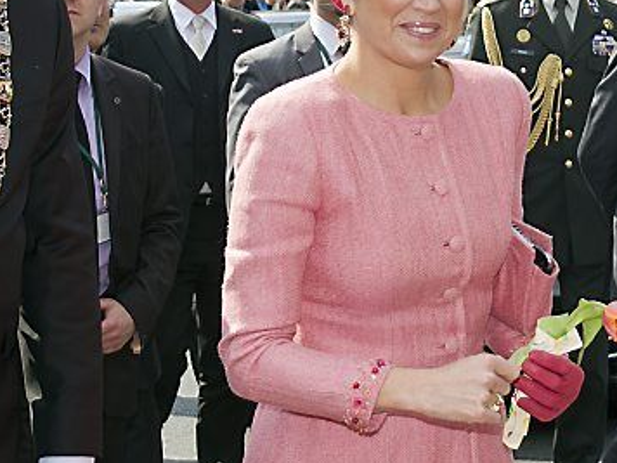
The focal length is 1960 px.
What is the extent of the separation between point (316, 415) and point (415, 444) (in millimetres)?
275

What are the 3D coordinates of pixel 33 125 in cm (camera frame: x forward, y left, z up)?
(376, 52, 20)

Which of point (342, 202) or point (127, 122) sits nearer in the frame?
point (342, 202)

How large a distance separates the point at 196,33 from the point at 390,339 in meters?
4.96

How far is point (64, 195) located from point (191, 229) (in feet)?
12.7

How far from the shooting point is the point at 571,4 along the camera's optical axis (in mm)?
7710

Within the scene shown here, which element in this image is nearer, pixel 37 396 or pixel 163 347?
pixel 37 396

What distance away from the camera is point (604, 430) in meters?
7.17

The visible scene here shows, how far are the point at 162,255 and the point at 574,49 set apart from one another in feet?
8.23

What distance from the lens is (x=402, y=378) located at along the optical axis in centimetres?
313

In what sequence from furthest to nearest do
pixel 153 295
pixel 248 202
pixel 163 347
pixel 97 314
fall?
pixel 163 347, pixel 153 295, pixel 97 314, pixel 248 202

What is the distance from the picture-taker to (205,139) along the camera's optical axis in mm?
8111

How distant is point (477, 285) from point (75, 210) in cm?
88

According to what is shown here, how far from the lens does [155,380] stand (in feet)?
19.7

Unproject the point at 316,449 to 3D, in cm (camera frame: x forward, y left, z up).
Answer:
(335, -1, -37)

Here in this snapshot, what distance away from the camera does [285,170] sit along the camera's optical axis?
3281mm

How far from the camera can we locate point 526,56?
25.2ft

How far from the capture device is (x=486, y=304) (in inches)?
138

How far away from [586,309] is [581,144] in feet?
12.0

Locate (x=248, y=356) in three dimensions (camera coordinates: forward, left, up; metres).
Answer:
(3.21, 0.10, -0.20)

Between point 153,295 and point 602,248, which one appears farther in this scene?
point 602,248

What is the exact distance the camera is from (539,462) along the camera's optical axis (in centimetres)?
871

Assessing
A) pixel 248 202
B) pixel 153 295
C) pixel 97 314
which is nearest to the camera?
pixel 248 202
